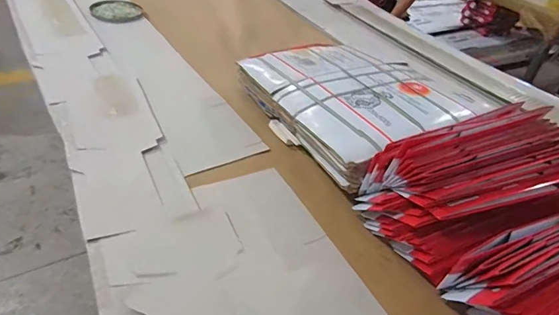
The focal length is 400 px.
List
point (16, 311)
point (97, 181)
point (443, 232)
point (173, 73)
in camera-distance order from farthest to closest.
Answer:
point (16, 311), point (173, 73), point (97, 181), point (443, 232)

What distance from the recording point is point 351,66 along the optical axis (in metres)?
1.05

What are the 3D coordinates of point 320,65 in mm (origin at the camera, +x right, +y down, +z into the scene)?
(106, -239, 1036)

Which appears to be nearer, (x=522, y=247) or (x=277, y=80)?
(x=522, y=247)

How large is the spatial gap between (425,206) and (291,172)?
1.037 ft

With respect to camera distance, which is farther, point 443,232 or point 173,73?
point 173,73

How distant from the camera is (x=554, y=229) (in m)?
0.61

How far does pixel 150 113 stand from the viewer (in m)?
0.95

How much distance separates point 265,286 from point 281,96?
0.46 metres

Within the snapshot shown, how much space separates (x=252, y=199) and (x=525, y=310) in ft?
1.57

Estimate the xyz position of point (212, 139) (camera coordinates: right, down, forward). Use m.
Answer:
(-0.150, -0.039, 0.909)

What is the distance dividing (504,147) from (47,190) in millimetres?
1788

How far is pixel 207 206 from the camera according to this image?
74.9 centimetres

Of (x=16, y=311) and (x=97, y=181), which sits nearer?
(x=97, y=181)

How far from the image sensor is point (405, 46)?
5.027 ft

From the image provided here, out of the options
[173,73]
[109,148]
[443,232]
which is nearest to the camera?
[443,232]

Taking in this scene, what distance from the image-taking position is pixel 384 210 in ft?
2.26

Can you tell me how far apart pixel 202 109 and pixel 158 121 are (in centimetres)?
10.8

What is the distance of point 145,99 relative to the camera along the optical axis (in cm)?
100.2

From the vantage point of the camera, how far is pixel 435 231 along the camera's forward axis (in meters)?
0.65

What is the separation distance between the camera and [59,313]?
131.0cm

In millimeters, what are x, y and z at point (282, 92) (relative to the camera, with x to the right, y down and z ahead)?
(8, -151, 942)

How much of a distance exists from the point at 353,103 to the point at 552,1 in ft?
4.96
